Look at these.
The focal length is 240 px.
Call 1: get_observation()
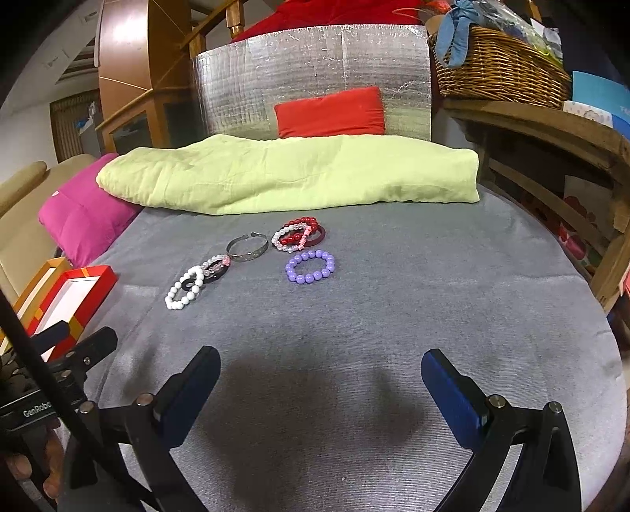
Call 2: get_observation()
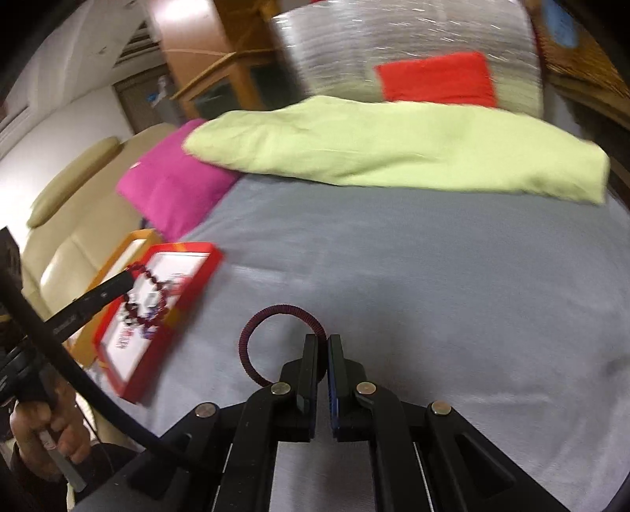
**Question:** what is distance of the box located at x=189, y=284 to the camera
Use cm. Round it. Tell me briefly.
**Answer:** It's 29 cm away.

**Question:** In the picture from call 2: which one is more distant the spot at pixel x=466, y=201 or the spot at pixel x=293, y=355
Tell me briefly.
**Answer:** Farther: the spot at pixel x=466, y=201

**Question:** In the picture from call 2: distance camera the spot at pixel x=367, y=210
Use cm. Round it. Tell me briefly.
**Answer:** Estimated at 33 cm.

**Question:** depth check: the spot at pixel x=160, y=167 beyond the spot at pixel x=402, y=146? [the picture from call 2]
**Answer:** Yep.

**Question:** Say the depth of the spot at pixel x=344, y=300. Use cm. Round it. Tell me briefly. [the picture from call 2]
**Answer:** Roughly 23 cm.

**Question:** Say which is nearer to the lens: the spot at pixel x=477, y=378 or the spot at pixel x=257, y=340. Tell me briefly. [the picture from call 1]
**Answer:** The spot at pixel x=477, y=378 is nearer.

